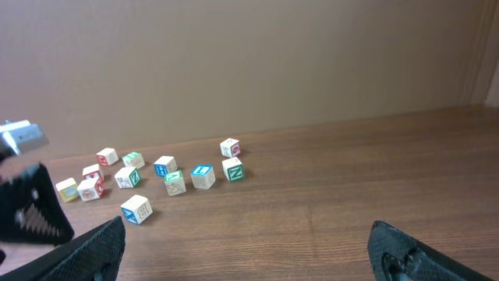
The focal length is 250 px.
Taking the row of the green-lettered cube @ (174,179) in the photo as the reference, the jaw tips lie below it.
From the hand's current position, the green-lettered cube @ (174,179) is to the left.
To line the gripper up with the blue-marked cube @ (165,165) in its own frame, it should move 16.1 centimeters left and 17.8 centimeters down.
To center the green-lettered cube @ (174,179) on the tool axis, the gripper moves 12.9 centimeters left and 17.3 centimeters down.
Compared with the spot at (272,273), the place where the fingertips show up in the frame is higher.
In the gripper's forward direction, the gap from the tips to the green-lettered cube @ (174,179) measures 29.8 centimeters.
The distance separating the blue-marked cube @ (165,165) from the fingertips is 42.8 centimeters.
